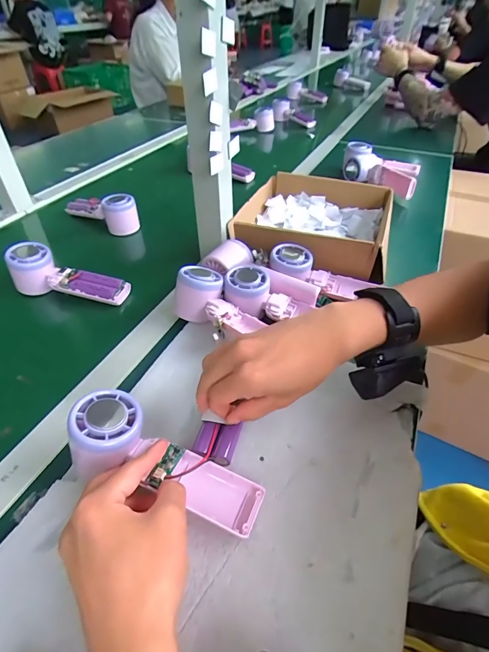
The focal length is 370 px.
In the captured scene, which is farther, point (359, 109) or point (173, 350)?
point (359, 109)

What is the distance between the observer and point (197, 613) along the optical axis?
0.250 m

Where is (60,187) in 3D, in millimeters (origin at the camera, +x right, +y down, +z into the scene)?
(-386, -291, 777)

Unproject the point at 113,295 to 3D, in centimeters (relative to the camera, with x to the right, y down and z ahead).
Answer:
(-17.6, -4.0, 49.7)

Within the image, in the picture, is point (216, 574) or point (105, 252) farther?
point (105, 252)

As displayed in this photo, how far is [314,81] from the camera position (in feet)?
6.466

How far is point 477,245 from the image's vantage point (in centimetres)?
77.8

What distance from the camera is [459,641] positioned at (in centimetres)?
33.9

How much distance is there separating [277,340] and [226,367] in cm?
4.7

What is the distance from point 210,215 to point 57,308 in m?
0.260

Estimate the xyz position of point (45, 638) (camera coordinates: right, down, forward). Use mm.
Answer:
(-128, 201, 237)

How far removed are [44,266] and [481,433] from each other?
1191 millimetres

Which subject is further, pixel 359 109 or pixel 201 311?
pixel 359 109

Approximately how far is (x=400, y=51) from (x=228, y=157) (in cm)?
114.3

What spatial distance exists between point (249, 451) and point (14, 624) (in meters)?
0.199

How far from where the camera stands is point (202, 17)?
0.361 m

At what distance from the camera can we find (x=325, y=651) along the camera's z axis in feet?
0.759

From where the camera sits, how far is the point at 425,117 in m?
1.116

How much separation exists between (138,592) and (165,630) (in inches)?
0.89

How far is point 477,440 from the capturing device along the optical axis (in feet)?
3.560

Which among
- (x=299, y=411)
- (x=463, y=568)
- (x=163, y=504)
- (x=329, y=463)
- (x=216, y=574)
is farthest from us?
(x=463, y=568)

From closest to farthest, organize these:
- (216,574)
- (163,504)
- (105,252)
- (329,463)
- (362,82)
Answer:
(163,504) < (216,574) < (329,463) < (105,252) < (362,82)

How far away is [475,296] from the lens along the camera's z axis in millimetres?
353
